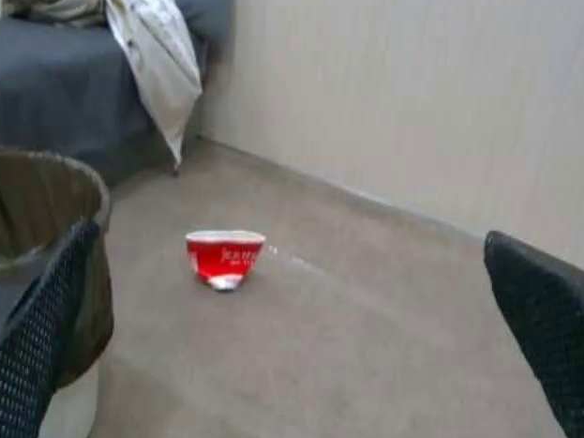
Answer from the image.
How much does the crushed red-and-white cup measure along its longest side in mm?
129 mm

